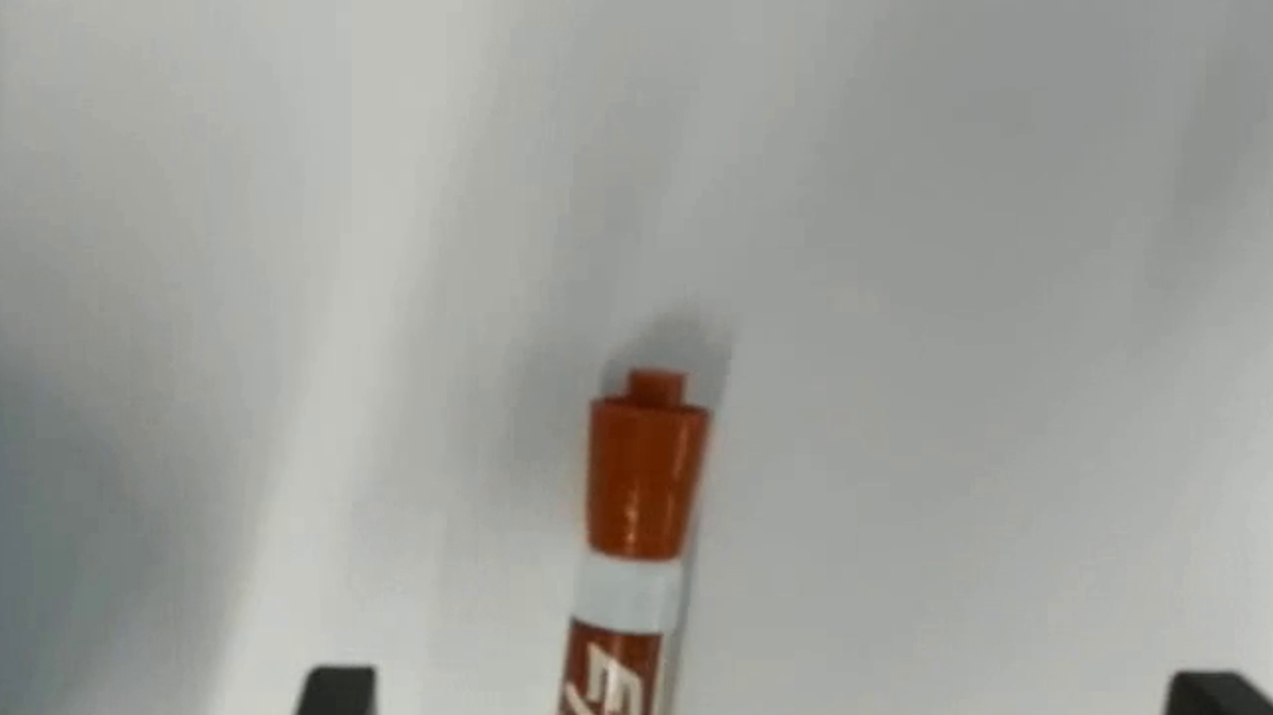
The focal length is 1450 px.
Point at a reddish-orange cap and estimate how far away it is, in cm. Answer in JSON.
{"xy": [649, 427], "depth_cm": 22.8}
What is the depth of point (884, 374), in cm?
24.8
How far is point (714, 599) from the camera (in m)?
0.254
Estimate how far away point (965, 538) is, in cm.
25.8
